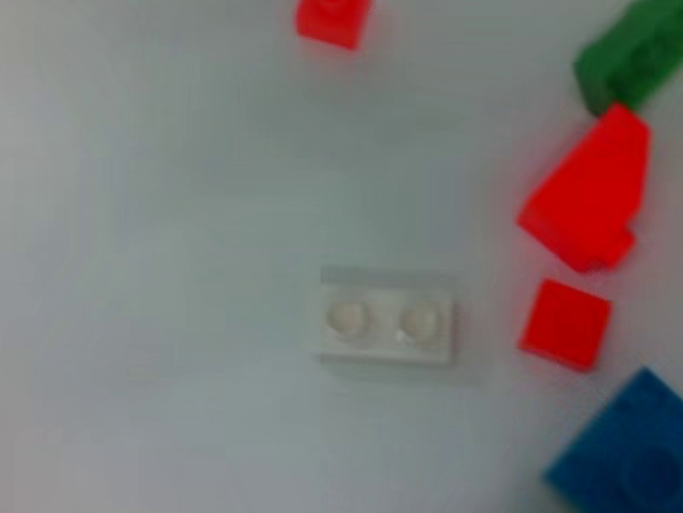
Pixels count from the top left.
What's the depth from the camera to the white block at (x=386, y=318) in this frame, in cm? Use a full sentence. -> The z-distance from the camera to the white block at (x=386, y=318) is 20.2cm.
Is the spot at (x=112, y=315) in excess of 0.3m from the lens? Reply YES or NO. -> NO
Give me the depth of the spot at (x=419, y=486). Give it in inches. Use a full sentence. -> The range from the camera to the spot at (x=419, y=486) is 7.8in.
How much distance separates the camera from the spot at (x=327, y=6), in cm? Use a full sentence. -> From the lens, the spot at (x=327, y=6) is about 21.5cm away.
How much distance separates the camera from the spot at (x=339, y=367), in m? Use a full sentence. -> The spot at (x=339, y=367) lies at roughly 0.205m from the camera.
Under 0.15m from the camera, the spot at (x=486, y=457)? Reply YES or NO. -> NO
